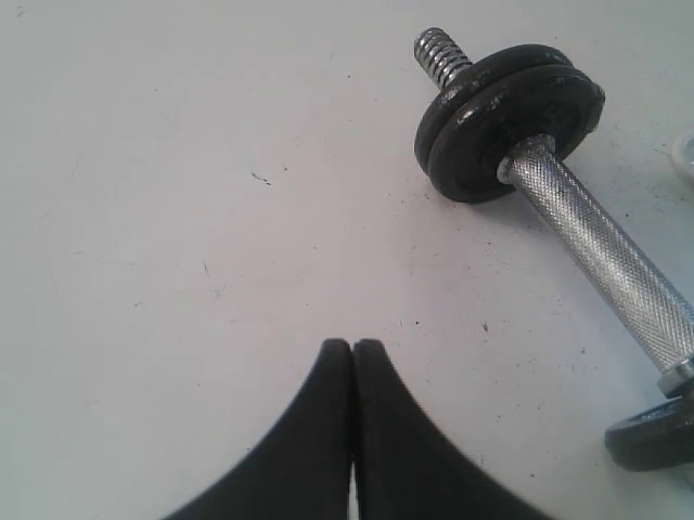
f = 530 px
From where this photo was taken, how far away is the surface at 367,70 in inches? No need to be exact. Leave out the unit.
15
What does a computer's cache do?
It keeps frequently used data close at hand so it can be accessed faster.
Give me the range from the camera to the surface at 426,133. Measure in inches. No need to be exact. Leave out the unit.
10
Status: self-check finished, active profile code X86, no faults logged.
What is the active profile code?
X86
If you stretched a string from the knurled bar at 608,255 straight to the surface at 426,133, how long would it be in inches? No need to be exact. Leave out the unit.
4
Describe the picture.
A dumbbell with black weights and a metal handle lies at the right of a light, marked surface, with dark gripper fingers at the bottom.
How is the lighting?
Soft and fairly even
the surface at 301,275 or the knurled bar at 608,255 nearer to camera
knurled bar at 608,255
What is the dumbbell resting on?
The dumbbell is resting on a pale, scuffed surface.
